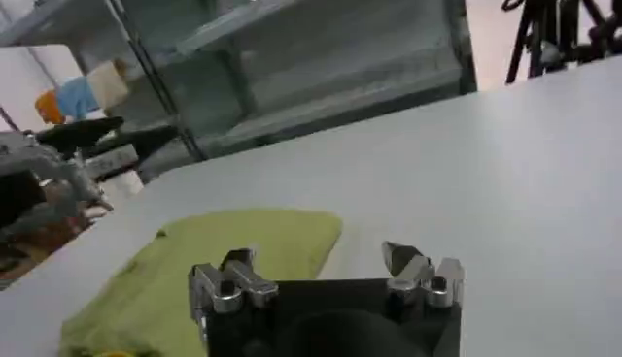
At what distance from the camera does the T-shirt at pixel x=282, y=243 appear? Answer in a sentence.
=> In camera coordinates, the T-shirt at pixel x=282, y=243 has a depth of 13.3 in.
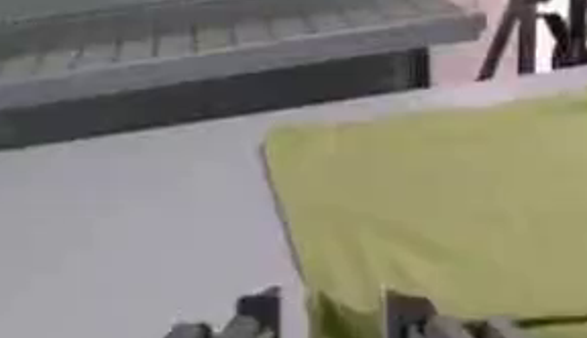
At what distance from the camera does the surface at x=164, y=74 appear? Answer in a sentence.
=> In camera coordinates, the surface at x=164, y=74 has a depth of 36.7 in.
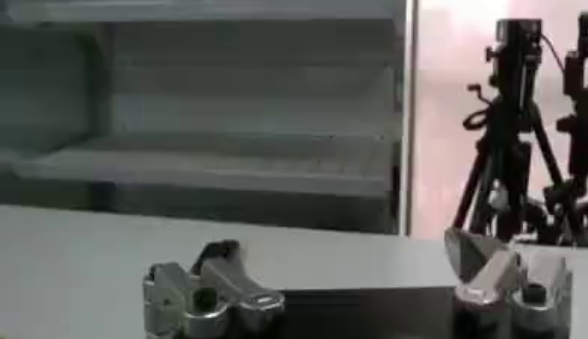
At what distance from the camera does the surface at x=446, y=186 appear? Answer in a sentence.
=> In camera coordinates, the surface at x=446, y=186 has a depth of 54.0 in.
